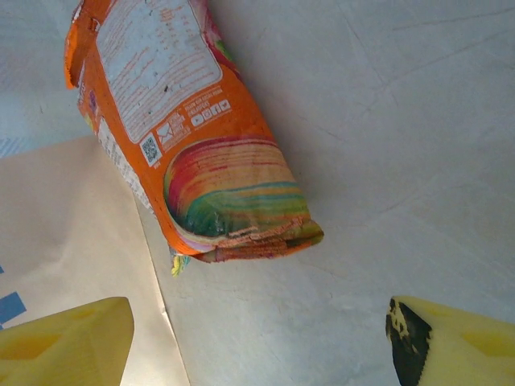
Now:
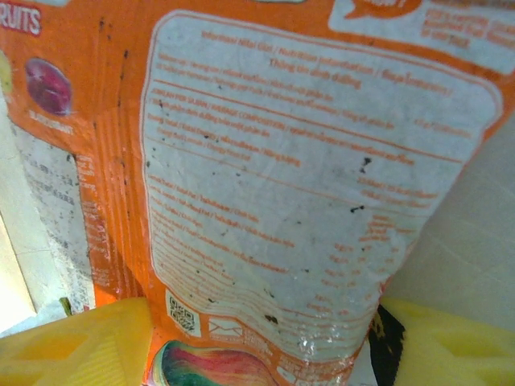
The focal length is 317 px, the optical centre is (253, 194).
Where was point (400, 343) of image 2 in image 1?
on the gripper
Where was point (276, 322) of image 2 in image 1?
moved
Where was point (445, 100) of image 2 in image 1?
out of view
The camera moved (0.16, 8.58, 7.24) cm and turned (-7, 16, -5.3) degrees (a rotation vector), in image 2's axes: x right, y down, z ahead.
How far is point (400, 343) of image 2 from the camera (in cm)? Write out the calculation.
Match in image 1: it moves with the camera, so can't triangulate
Depth by eye ~ 7.2 cm
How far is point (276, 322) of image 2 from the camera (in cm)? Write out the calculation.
Match in image 1: it moved, so can't triangulate
Depth by eye ~ 7.4 cm
